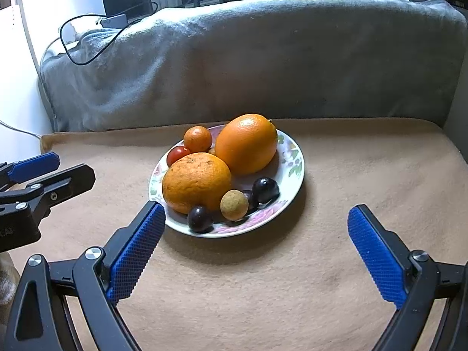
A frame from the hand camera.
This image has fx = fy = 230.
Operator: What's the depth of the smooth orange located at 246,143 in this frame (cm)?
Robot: Roughly 24.6cm.
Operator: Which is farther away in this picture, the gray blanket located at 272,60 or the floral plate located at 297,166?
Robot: The gray blanket.
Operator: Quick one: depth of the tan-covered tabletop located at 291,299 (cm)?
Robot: Roughly 15.8cm.
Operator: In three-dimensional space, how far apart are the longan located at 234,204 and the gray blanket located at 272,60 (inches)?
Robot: Roughly 7.4in.
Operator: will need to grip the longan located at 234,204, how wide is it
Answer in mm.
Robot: Roughly 26mm.
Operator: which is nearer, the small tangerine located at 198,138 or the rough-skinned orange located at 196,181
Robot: The rough-skinned orange.
